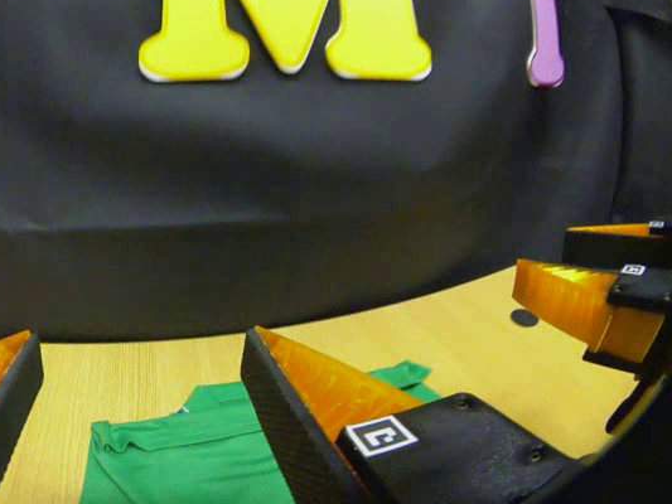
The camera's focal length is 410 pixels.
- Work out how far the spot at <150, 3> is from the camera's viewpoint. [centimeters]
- 27.3 centimeters
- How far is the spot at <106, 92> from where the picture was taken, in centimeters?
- 28.8 centimeters
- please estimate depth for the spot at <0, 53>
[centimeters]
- 22.2 centimeters
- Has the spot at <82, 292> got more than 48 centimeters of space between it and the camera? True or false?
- false
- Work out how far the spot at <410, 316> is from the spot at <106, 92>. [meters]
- 0.454 meters
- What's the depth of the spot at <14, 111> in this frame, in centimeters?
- 25.2 centimeters
